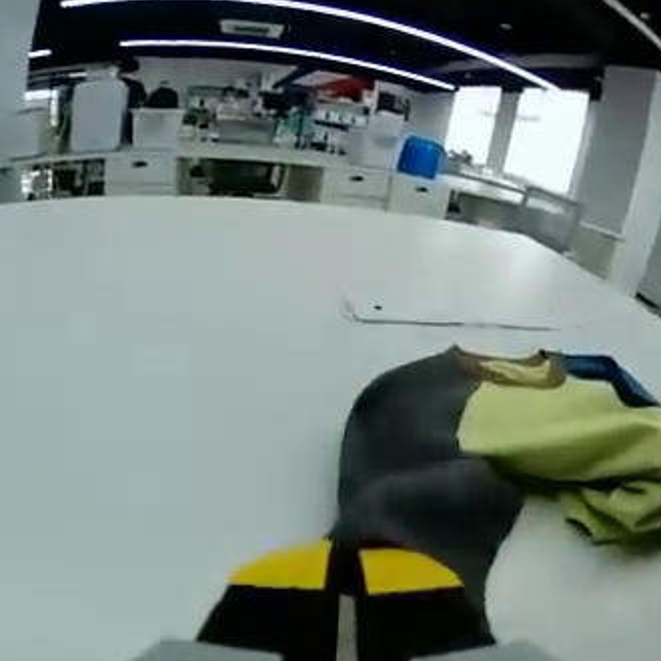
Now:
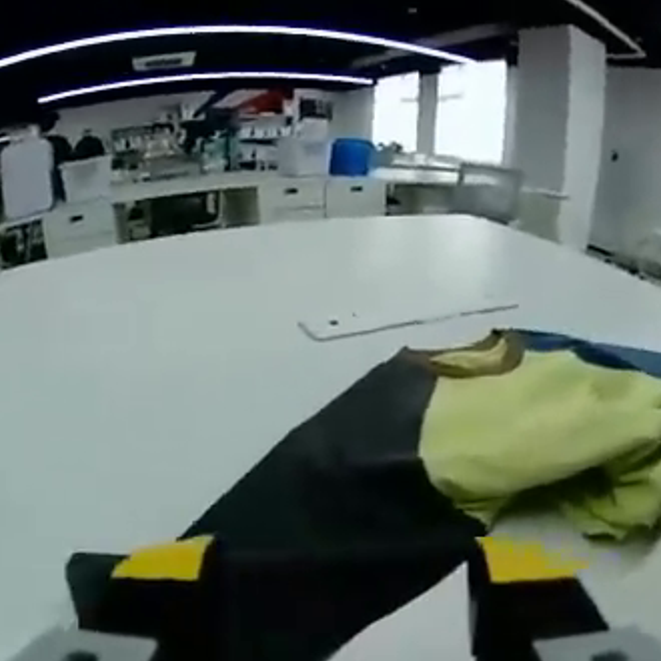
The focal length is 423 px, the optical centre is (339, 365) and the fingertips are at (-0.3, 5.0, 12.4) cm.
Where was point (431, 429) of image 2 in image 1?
[463, 424]
